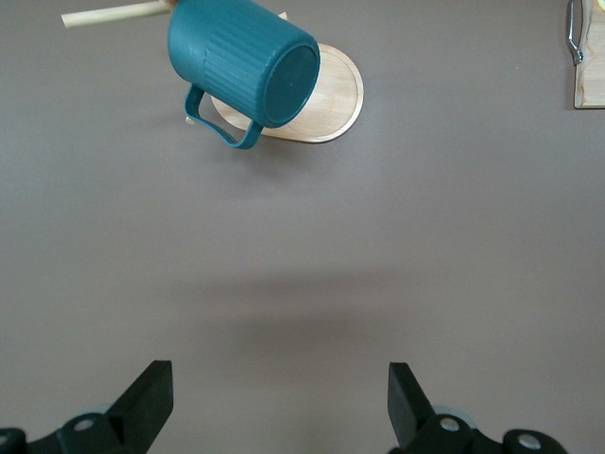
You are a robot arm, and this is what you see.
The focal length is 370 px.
Say the depth of the spot at pixel (211, 362). Use meters. Digits only.

0.563

The cup located at (237, 57) closer than 0.36 m to the lens? Yes or no?

yes

What's the camera depth reading for the spot at pixel (578, 270)? Use meters. Digits only.

0.558

Quick one: depth of the spot at pixel (387, 331)? Use meters. Digits only.

0.562

Could you check if the spot at pixel (203, 238) is closer to the camera than 1 m? Yes or no?

yes

How far does the camera sit from the spot at pixel (257, 255)? Use meters. Digits only.

0.548

the spot at pixel (63, 161) vs the spot at pixel (406, 430), which is further away

spot at pixel (63, 161)

